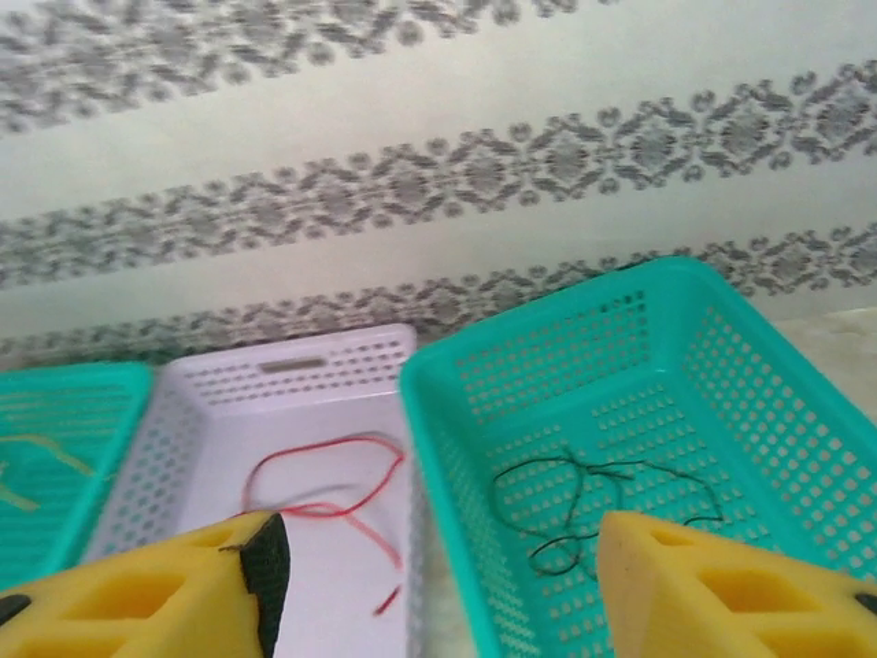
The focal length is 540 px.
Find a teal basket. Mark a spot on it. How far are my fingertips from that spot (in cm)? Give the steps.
Where the fingertips would meet: at (442, 538), depth ≈ 9.3 cm
Teal basket: at (647, 363), depth ≈ 48.2 cm
Ahead = object depth - fingertip depth = 48.2 - 9.3 = 38.9 cm
Right of the fingertips ≈ 18.6 cm
Down from the fingertips ≈ -0.9 cm
Total distance = √(ahead² + right² + down²) = √(38.9² + 18.6² + (-0.9)²) = 43.1 cm
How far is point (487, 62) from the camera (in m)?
0.340
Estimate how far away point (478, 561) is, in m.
0.330
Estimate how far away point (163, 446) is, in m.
0.492
